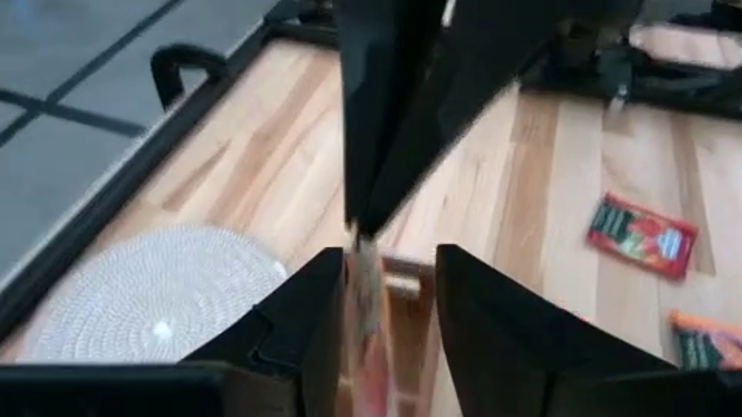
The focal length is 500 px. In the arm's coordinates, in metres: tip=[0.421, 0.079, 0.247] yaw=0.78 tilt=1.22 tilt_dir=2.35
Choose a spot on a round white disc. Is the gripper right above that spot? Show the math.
Round white disc: at (152, 294)
Spot straight below the gripper: (388, 345)
Error right in the image ~ -0.161 m
Error up in the image ~ 0.165 m
Image right, in the arm's axes = (cos(yaw), sin(yaw)) = (cos(0.78), sin(0.78)) = (0.711, 0.703)
Image up, in the arm's axes = (-sin(yaw), cos(yaw)) = (-0.703, 0.711)
Move = error right * image right + error up * image up = -0.161 * (0.711, 0.703) + 0.165 * (-0.703, 0.711) = (-0.230, 0.004) m
Goal = tip + move = (0.421, 0.079) + (-0.230, 0.004) = (0.191, 0.083) m
Distance to move = sqrt((-0.230)**2 + 0.004**2) = 0.230 m
Lined up (within 0.02 m)? 0.230 >= 0.02, so no
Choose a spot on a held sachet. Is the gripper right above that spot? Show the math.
Held sachet: at (368, 363)
Spot straight below the gripper: (388, 345)
Error right in the image ~ -0.006 m
Error up in the image ~ -0.006 m
Image right, in the arm's axes = (cos(yaw), sin(yaw)) = (cos(0.78), sin(0.78)) = (0.711, 0.703)
Image up, in the arm's axes = (-sin(yaw), cos(yaw)) = (-0.703, 0.711)
Move = error right * image right + error up * image up = -0.006 * (0.711, 0.703) + (-0.006) * (-0.703, 0.711) = (0.000, -0.008) m
Goal = tip + move = (0.421, 0.079) + (0.000, -0.008) = (0.421, 0.071) m
Distance to move = sqrt(0.000**2 + (-0.008)**2) = 0.008 m
Lined up (within 0.02 m)? 0.008 < 0.02, so yes
